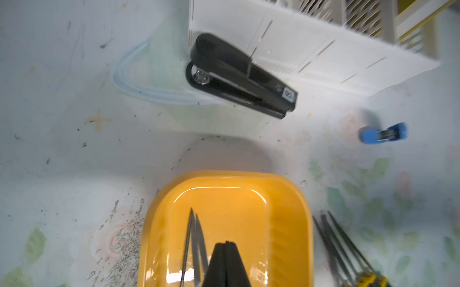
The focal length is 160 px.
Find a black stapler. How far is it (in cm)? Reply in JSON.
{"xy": [221, 72], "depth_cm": 17.9}
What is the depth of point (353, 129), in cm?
28.9
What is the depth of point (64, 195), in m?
0.175
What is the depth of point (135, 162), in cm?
19.5
